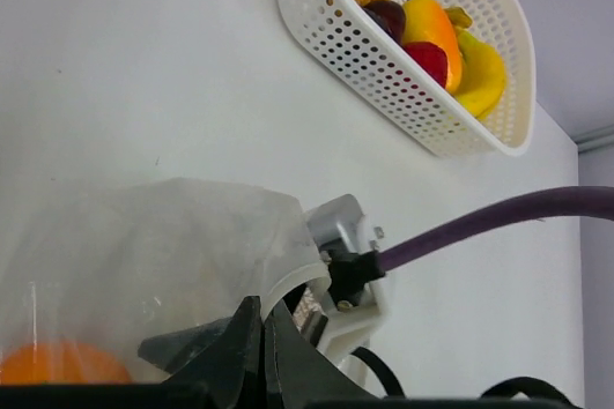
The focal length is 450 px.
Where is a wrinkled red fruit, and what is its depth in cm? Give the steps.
Location: (386, 13)
Edges: (375, 1), (404, 30)
Size in the image = √((404 − 375)² + (30 − 1)²) = 41 px
Real size ≈ 4.0 cm
Depth = focal length × real size ÷ size in the image = 450 × 4.0 ÷ 41 = 43.9 cm
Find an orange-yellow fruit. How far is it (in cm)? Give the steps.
Location: (60, 361)
Edges: (0, 363), (119, 361)
Size in the image = √((119 − 0)² + (363 − 361)²) = 119 px
Real size ≈ 6.8 cm
Depth = focal length × real size ÷ size in the image = 450 × 6.8 ÷ 119 = 25.7 cm
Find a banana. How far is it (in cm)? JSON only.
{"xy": [481, 88], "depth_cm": 49.3}
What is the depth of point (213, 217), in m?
0.346
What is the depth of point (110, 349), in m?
0.292
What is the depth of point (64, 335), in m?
0.276
